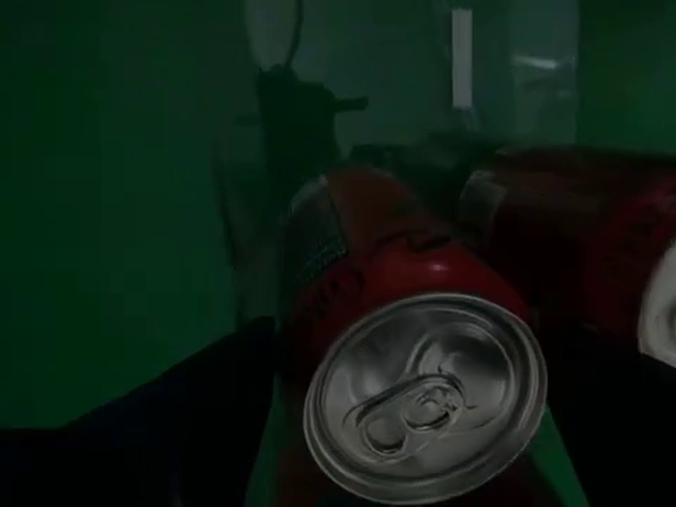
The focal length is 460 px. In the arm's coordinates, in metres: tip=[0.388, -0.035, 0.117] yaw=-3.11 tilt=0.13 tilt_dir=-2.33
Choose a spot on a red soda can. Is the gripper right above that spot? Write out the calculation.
Red soda can: pixel (420, 372)
Where the gripper would land: (396, 334)
Offset right in the picture ≈ 0.004 m
Offset up in the picture ≈ -0.004 m
Picture right, in the arm's axes = (cos(yaw), sin(yaw)) = (cos(-3.11), sin(-3.11)) = (-1.000, -0.032)
Picture up, in the arm's axes = (-sin(yaw), cos(yaw)) = (0.032, -1.000)
Move = offset right * picture right + offset up * picture up = 0.004 * (-1.000, -0.032) + (-0.004) * (0.032, -1.000) = (-0.004, 0.004) m
Goal = tip + move = (0.388, -0.035) + (-0.004, 0.004) = (0.384, -0.031) m
Distance to move = sqrt((-0.004)^2 + 0.004^2) = 0.006 m
Lined up (within 0.02 m)? 0.006 < 0.02, so yes
